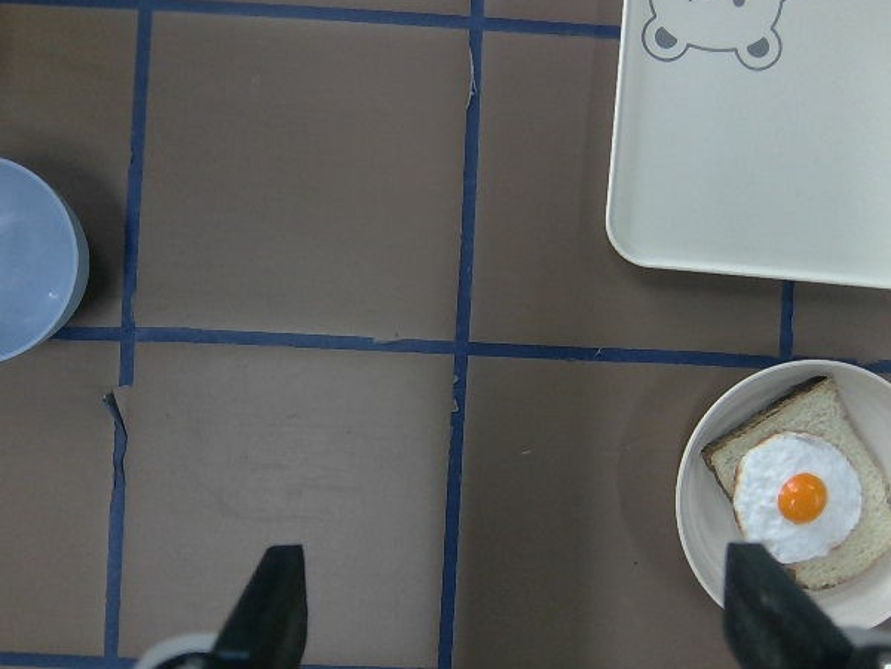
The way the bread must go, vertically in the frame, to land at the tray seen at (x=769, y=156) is up.
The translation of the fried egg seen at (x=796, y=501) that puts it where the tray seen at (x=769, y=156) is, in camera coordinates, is 3 millimetres left, 246 millimetres up and 34 millimetres forward.
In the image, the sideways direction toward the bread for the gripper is right.
